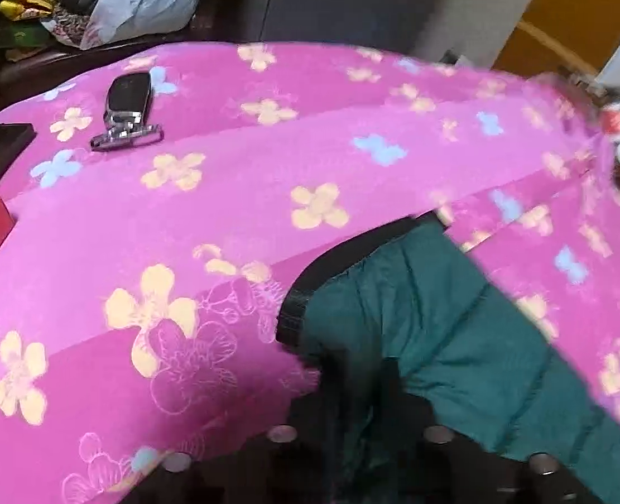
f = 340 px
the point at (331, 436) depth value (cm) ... 8
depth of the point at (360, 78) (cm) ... 32
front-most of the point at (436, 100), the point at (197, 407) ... point at (197, 407)
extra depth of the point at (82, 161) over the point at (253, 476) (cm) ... 12
